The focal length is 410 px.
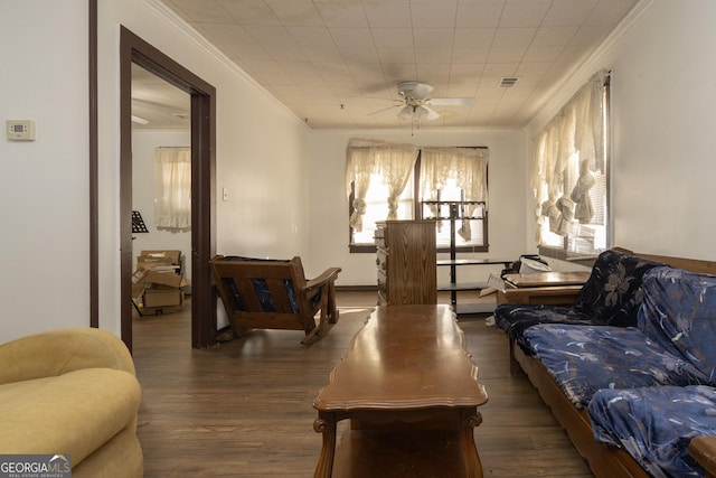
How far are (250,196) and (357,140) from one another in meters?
2.85

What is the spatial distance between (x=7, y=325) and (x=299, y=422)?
1.58 metres

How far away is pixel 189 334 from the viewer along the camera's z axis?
13.5 feet

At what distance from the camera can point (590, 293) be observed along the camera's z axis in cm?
280

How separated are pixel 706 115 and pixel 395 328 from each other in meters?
2.08

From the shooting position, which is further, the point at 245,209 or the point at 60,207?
the point at 245,209

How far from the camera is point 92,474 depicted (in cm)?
132

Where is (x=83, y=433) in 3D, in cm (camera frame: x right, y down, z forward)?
(-83, 59, 122)

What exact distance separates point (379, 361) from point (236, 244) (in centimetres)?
285

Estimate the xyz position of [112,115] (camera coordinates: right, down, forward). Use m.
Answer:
(-1.48, -0.74, 2.45)

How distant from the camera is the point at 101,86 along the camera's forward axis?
236cm

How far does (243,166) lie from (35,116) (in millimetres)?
2185

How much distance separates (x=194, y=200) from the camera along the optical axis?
3564 millimetres

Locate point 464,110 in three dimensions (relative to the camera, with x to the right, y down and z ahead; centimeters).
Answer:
(148, -178, 561)

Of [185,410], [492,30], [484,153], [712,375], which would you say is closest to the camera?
[712,375]

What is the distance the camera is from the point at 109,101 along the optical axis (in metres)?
2.42

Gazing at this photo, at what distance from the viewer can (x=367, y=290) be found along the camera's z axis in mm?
6797

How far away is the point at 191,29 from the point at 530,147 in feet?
16.5

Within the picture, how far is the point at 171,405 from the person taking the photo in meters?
2.43

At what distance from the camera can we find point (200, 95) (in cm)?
355

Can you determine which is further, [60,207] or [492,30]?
[492,30]

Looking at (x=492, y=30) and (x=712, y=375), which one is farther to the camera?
(x=492, y=30)

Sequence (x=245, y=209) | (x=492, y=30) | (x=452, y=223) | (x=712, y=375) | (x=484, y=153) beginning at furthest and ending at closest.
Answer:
(x=484, y=153), (x=452, y=223), (x=245, y=209), (x=492, y=30), (x=712, y=375)
